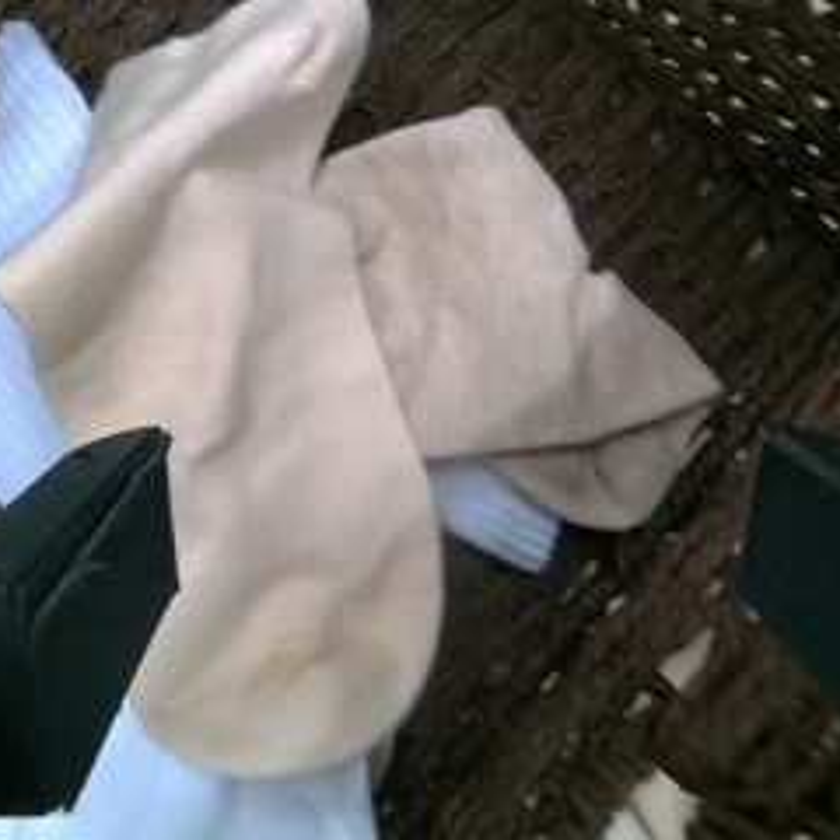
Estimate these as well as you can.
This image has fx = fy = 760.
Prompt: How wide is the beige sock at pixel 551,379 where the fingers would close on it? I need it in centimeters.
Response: 5.8 cm

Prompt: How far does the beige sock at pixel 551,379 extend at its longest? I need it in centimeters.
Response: 11.8 cm

